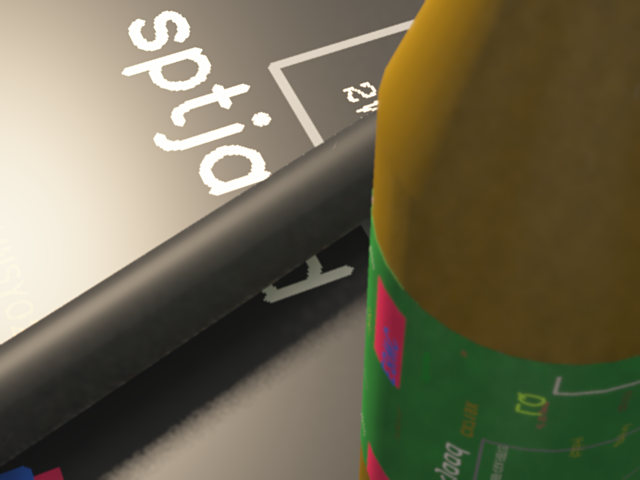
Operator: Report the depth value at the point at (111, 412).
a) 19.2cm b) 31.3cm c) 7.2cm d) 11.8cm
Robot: b) 31.3cm
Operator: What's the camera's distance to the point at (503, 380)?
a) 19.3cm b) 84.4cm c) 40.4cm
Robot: a) 19.3cm
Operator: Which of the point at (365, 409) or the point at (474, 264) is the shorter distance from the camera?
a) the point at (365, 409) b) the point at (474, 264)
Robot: b) the point at (474, 264)
